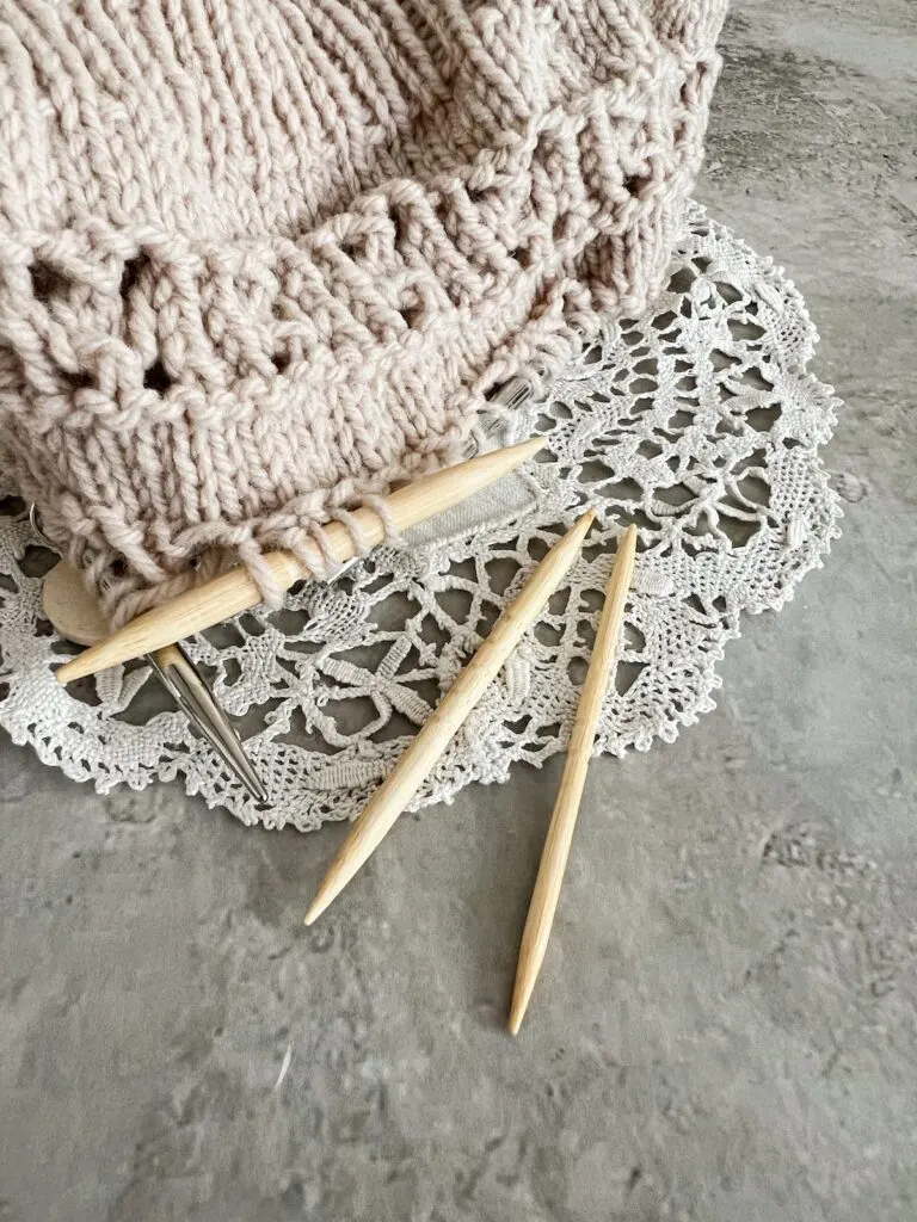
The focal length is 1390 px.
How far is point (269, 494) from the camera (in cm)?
26.9
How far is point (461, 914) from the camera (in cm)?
26.1
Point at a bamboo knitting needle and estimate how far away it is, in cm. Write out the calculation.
Location: (571, 783)
Edge pixels: (512, 1032), (633, 526)
Size in pixels = sqrt((633 - 512)^2 + (1032 - 526)^2) = 520 px
Physical size ≈ 10.0 cm
Depth = focal length * physical size / size in pixels = 1390 * 10.0 / 520 = 26.7 cm
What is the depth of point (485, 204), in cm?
27.8
